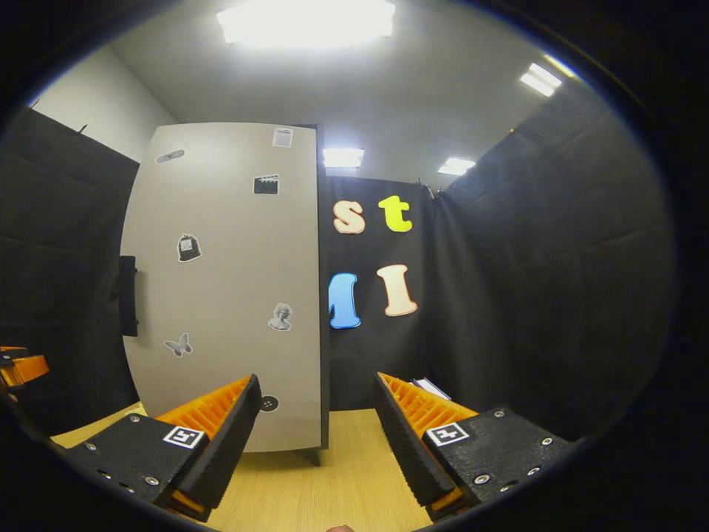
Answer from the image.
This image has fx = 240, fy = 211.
**Depth estimate for the spot at pixel <352, 290>, please. Reply in plain English.**
108.8 cm.

**I want the one farther from the camera, the spot at pixel <265, 193> or the spot at pixel <386, 201>. Reply in plain English.**
The spot at pixel <386, 201> sits farther back.

**What is the depth value of the spot at pixel <227, 253>? Reply in plain English.**
34.5 cm.

